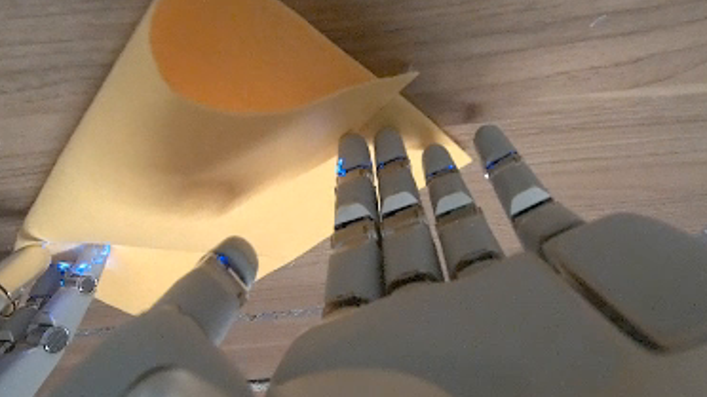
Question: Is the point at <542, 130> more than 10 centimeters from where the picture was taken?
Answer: yes

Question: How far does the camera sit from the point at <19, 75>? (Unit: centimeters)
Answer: approx. 17.2 centimeters

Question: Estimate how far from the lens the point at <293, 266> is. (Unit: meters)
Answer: approx. 0.328 meters

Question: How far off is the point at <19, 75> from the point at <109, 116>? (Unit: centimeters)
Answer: approx. 3.7 centimeters

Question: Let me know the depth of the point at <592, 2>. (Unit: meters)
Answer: approx. 0.158 meters

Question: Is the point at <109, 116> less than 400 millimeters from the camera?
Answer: yes

